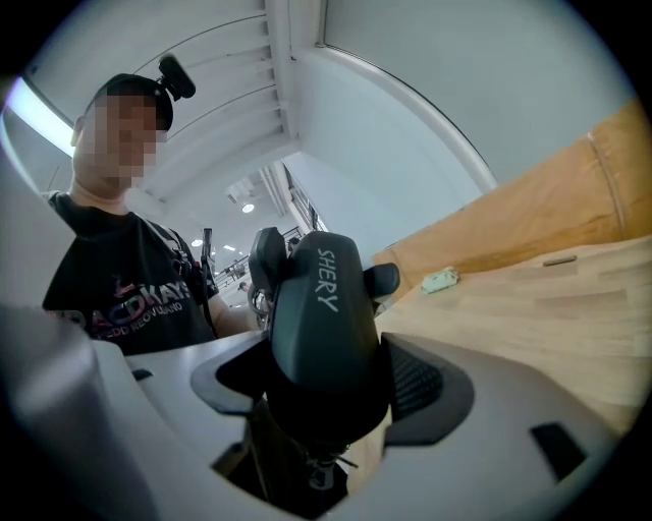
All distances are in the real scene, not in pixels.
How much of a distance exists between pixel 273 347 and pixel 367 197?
1249mm

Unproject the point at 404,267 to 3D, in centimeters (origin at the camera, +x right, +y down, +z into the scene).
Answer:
(58.3, 8.1, 105.4)

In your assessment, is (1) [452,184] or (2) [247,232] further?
(2) [247,232]

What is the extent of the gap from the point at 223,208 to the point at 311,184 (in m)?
3.434

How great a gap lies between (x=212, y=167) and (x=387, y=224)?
2.089 metres

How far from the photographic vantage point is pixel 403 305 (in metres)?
0.689

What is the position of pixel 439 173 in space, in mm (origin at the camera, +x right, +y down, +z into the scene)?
(499, -364, 531)

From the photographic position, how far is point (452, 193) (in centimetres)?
52.7

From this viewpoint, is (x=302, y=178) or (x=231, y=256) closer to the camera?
(x=302, y=178)

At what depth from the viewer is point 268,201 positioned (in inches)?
173.76

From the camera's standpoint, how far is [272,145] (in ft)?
5.051

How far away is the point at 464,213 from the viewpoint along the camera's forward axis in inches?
19.33

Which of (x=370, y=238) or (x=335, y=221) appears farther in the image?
(x=335, y=221)

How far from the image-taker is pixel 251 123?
1.249 m

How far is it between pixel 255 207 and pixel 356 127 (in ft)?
14.095

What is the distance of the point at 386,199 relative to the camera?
3.190 ft

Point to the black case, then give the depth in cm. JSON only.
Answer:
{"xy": [324, 337], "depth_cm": 8.3}

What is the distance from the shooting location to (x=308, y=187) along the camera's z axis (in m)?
2.335

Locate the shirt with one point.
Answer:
[133, 306]
